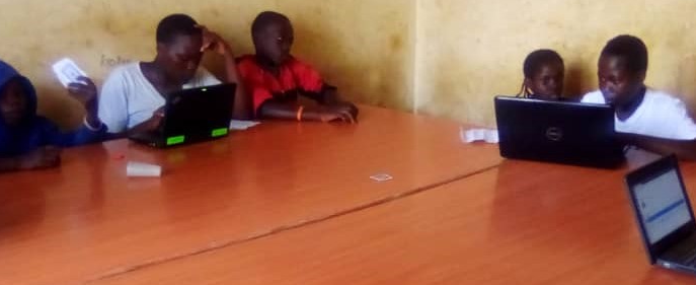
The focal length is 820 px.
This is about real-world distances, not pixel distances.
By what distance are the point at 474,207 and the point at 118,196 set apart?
36.1 inches

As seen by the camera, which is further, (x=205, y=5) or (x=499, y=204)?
(x=205, y=5)

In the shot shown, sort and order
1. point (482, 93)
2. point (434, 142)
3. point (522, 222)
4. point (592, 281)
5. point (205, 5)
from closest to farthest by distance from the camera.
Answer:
point (592, 281)
point (522, 222)
point (434, 142)
point (205, 5)
point (482, 93)

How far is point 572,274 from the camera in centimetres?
162

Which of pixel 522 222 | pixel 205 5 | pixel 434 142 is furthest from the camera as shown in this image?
pixel 205 5

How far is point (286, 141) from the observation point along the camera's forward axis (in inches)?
111

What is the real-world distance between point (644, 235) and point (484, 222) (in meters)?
0.41

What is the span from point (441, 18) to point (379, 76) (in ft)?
1.40

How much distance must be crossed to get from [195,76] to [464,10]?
1.48 metres

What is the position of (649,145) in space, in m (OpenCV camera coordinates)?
(0.96, 0.01, 2.58)

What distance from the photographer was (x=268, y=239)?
1827 mm

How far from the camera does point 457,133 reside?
2907 millimetres

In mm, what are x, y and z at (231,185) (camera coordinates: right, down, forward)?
(-317, 117, 2271)

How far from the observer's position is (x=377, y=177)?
2324 millimetres

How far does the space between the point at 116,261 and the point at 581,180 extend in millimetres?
1273

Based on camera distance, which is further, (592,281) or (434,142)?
(434,142)

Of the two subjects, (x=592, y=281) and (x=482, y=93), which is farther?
(x=482, y=93)

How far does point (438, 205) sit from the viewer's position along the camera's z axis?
6.79 ft

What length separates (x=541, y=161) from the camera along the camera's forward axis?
245 centimetres

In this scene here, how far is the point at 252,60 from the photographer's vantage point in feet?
11.2

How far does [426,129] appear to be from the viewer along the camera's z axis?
3.00 m

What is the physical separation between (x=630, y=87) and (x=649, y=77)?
60 centimetres

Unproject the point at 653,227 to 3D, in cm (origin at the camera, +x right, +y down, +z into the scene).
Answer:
(63, 18, 166)
